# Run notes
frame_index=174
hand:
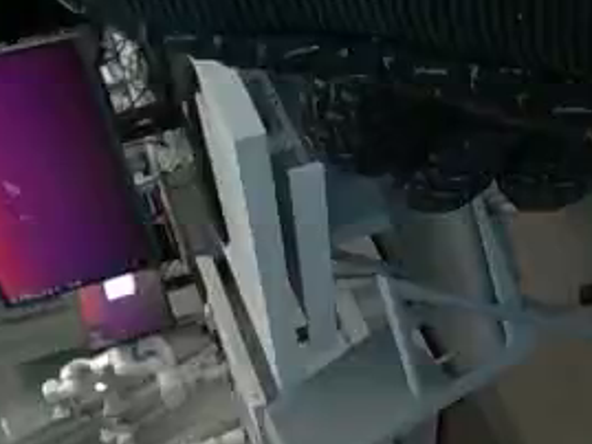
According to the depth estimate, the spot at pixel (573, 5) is 0.065 m from the camera.
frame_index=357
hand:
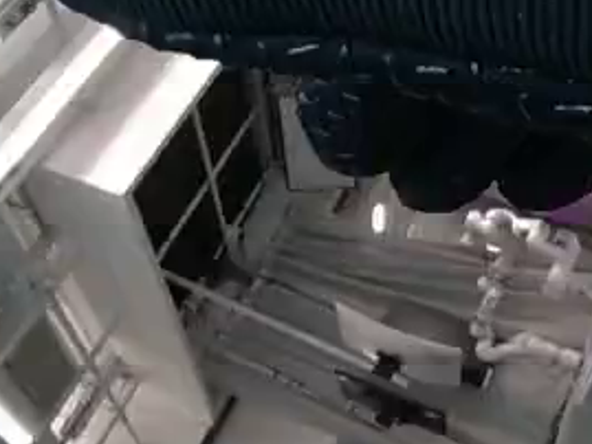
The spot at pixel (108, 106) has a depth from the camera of 3.592 m.
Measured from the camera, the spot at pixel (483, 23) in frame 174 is 0.070 m away.
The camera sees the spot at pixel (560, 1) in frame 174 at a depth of 0.066 m.
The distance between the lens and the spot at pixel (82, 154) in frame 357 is 3.466 m.
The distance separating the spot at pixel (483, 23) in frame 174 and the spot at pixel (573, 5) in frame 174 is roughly 0.008 m.
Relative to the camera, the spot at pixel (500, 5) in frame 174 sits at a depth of 0.069 m.
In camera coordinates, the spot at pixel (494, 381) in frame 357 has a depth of 4.691 m.
